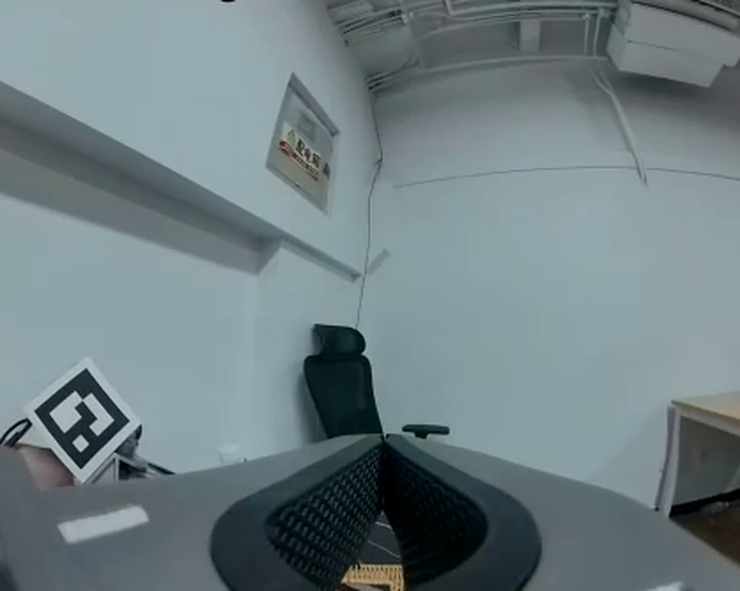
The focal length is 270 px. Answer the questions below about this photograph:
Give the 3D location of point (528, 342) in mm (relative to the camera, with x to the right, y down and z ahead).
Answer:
(815, 239, 1221)

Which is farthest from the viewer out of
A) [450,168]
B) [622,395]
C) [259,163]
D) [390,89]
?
[390,89]

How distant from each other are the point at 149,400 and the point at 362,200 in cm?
143.4

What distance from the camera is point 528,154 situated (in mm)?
1387

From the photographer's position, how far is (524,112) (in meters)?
1.420

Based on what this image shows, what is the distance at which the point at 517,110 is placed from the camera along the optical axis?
4.719 feet

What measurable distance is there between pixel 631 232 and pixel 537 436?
1232 millimetres

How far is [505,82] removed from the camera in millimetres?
1487

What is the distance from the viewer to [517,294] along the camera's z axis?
129.1cm

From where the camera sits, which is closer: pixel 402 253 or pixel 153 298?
pixel 153 298

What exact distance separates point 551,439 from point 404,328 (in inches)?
39.34

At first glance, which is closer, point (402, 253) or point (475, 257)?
point (475, 257)

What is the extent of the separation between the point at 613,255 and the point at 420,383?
128.6 centimetres

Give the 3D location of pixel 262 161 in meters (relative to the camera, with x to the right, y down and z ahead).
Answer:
(-0.388, -0.480, 0.876)

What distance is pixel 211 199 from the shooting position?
739 mm

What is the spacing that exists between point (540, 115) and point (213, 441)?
2.462 m

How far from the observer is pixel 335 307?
1.394 meters

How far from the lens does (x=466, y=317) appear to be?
1.381 metres

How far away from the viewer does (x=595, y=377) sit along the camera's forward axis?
1037mm

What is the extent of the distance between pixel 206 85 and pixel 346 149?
0.902 m

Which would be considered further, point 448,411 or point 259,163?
point 448,411

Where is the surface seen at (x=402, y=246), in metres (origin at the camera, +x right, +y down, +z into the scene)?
(0.200, -0.301, 1.611)

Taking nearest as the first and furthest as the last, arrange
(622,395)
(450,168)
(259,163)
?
(259,163) < (622,395) < (450,168)
